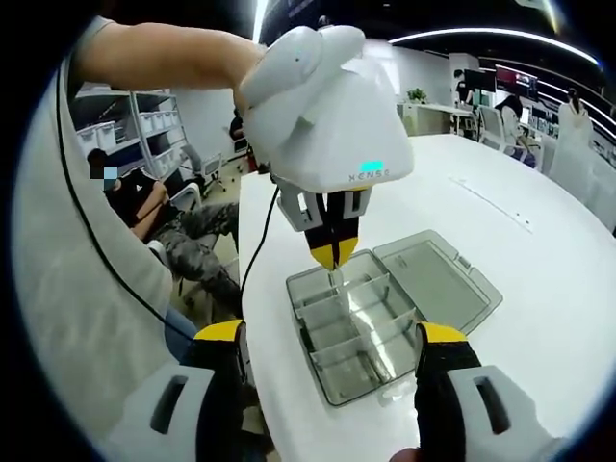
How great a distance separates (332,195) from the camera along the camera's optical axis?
0.175m

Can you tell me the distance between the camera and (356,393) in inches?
6.37

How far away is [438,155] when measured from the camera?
64.3cm

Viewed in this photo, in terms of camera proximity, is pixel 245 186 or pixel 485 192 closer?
pixel 485 192

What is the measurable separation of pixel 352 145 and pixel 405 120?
14.065ft

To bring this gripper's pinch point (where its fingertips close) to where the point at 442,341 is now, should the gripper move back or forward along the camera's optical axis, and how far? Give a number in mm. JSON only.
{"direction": "back", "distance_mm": 50}

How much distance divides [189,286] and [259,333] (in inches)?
52.46

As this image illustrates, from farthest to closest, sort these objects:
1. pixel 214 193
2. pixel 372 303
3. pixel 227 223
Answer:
1. pixel 214 193
2. pixel 227 223
3. pixel 372 303

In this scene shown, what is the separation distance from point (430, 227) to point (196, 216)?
3.174ft

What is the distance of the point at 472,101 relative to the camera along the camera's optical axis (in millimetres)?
2529

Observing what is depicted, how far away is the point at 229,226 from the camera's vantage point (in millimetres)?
891

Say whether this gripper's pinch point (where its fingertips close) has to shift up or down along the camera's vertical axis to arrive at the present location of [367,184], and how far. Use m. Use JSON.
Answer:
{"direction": "up", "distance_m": 0.077}

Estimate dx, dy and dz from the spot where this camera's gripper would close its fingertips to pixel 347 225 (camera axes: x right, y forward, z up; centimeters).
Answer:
(1.1, 5.5, 6.3)

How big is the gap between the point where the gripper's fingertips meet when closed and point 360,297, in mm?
111

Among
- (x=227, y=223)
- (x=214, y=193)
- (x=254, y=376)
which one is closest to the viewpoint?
(x=254, y=376)

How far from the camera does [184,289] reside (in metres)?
1.175

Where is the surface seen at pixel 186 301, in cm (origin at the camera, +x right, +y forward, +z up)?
(-93.1, 108.8, -46.1)

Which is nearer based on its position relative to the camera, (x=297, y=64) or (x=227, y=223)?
(x=297, y=64)

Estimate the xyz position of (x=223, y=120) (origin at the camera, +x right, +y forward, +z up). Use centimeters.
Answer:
(-190.0, 308.1, 214.8)

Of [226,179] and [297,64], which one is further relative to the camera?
[226,179]

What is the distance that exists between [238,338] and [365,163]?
0.099 meters

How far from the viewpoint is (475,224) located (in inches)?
12.86

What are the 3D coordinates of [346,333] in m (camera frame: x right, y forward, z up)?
(0.027, 0.222, -0.120)

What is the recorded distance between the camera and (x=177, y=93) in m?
2.351

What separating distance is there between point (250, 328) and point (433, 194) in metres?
0.464

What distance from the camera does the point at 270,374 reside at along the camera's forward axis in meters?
0.189

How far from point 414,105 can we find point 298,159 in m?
4.149
